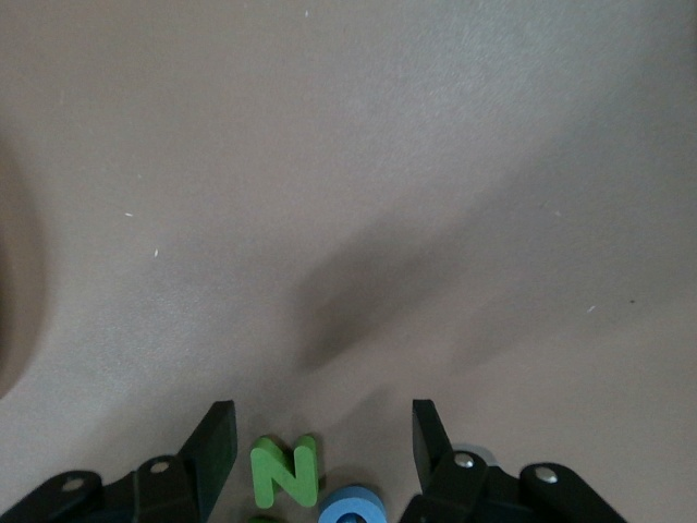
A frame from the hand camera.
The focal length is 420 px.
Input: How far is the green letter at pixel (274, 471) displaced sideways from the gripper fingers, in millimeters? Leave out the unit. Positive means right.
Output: -25
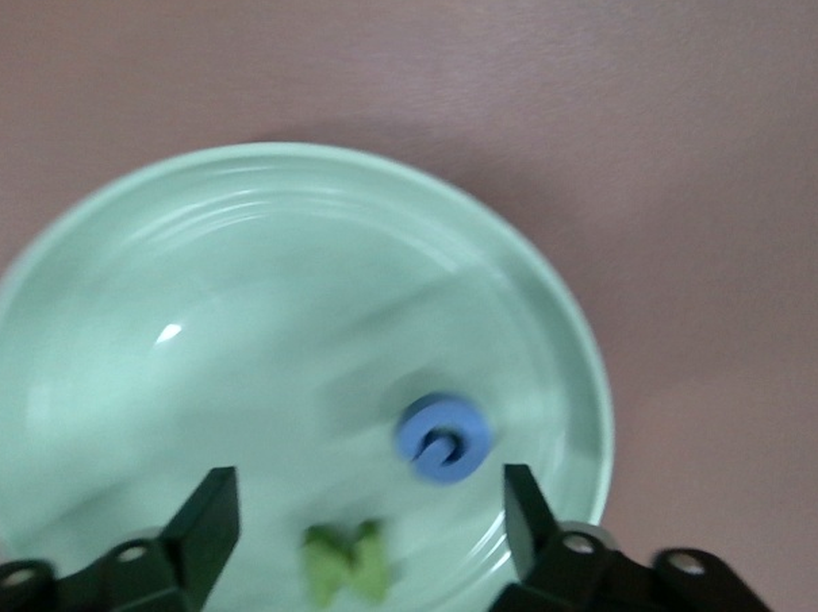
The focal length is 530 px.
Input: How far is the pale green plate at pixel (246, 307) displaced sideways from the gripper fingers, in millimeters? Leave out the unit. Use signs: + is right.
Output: -41
